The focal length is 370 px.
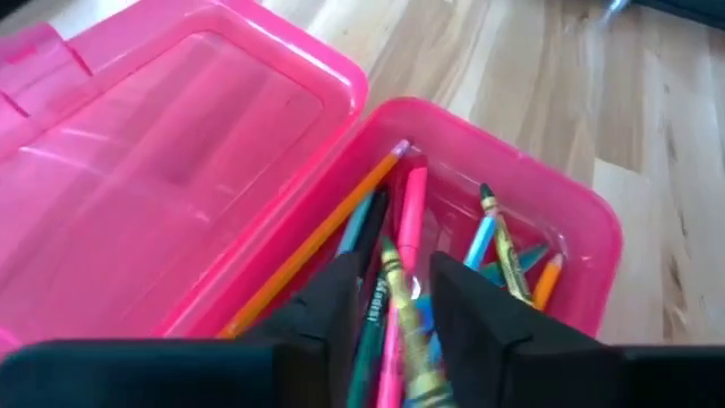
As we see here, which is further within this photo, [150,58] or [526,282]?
[150,58]

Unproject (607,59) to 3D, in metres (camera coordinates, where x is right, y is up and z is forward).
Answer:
(0.197, 0.120, 0.294)

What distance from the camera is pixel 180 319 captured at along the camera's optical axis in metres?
0.165

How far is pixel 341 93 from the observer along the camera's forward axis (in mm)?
214

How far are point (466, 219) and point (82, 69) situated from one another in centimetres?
22.2

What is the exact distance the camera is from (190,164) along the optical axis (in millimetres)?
212

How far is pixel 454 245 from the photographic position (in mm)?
203

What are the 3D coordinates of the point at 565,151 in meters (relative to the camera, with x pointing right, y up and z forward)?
(0.135, 0.037, 0.244)

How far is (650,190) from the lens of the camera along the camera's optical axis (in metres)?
0.235

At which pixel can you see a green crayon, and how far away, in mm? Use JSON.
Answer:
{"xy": [393, 285], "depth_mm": 174}

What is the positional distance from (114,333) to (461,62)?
0.273 m

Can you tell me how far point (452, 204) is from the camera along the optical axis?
0.701 feet

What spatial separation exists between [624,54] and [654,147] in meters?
0.096

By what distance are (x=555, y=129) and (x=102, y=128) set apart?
11.46 inches

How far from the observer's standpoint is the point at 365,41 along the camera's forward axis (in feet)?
0.908

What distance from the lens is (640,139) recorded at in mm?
256

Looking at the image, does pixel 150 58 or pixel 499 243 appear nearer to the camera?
pixel 499 243

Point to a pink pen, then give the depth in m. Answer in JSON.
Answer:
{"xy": [408, 228], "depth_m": 0.191}

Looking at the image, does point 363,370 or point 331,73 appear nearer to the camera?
point 363,370
